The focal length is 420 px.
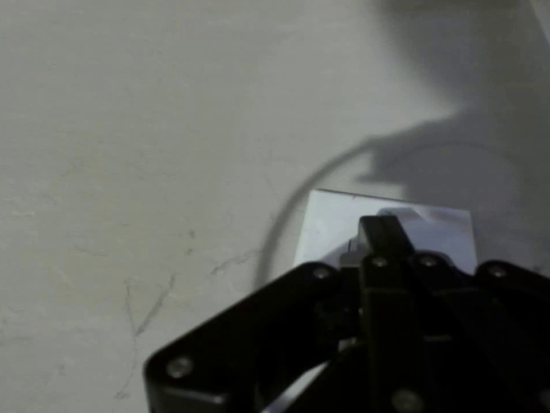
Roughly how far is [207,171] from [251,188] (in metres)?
0.028

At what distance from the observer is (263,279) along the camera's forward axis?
0.185 metres

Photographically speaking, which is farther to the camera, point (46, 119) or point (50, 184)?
point (46, 119)

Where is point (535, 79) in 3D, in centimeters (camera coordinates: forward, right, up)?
(28.9, 18.7, 9.1)

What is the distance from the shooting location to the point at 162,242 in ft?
0.660

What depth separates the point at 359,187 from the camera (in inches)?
8.71

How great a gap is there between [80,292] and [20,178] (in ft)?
0.289

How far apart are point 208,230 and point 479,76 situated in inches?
8.85

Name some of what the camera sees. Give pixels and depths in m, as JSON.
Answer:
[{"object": "white upright wall plate", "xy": [330, 215], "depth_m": 0.207}]

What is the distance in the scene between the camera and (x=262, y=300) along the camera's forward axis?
0.109 metres

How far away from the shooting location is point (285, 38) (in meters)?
0.334

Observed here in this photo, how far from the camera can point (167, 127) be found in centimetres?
26.0

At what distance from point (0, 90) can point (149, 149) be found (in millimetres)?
123

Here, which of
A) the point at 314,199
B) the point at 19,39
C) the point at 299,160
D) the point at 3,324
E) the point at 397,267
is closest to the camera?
the point at 397,267

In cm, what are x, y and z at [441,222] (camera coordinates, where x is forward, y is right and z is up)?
(20.1, 8.2, -0.8)

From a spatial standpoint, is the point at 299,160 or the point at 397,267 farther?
the point at 299,160

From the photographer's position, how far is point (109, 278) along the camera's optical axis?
0.620 ft

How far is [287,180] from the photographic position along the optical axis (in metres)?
0.226
